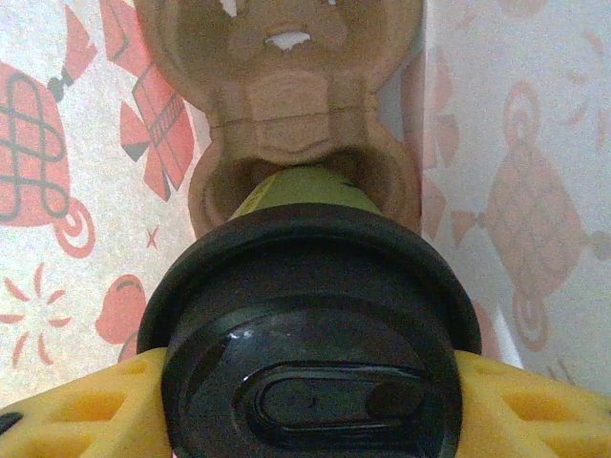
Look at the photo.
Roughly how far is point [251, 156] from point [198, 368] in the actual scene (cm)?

10.6

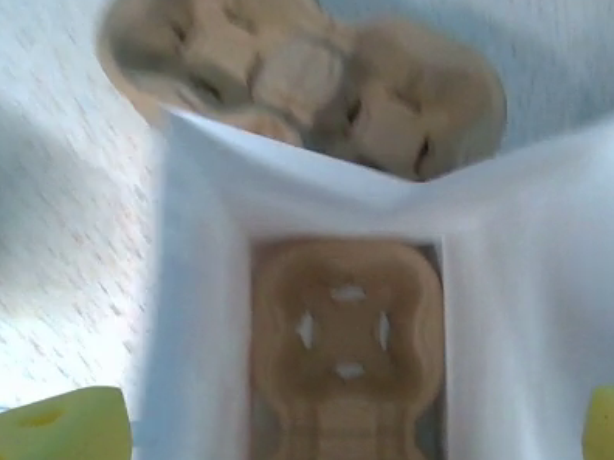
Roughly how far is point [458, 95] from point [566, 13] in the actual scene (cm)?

15.8

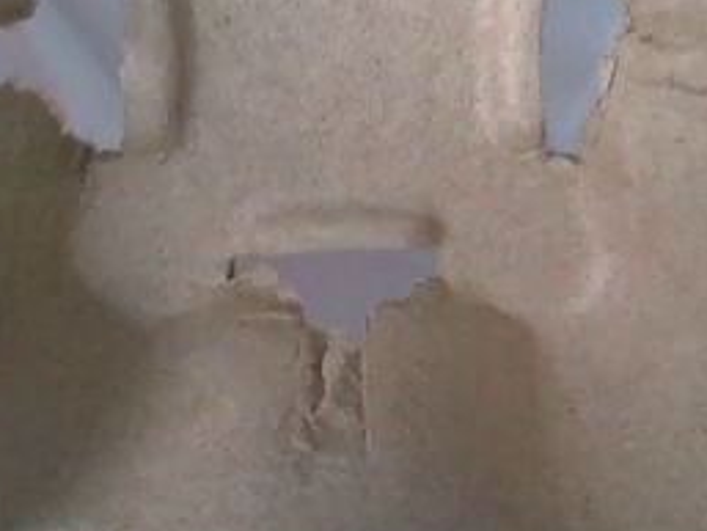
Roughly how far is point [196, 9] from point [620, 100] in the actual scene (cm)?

4.2

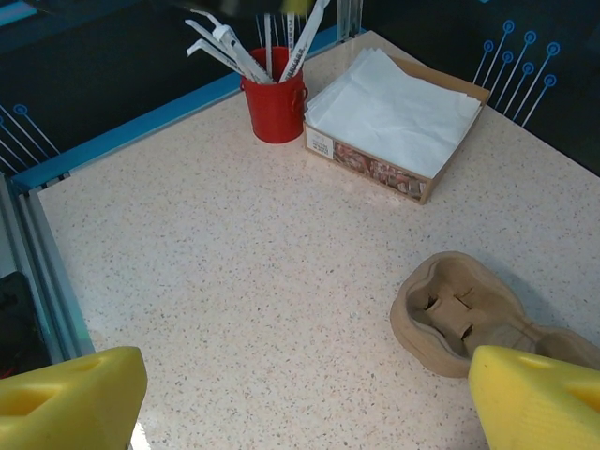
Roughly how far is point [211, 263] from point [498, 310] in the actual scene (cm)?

34.6

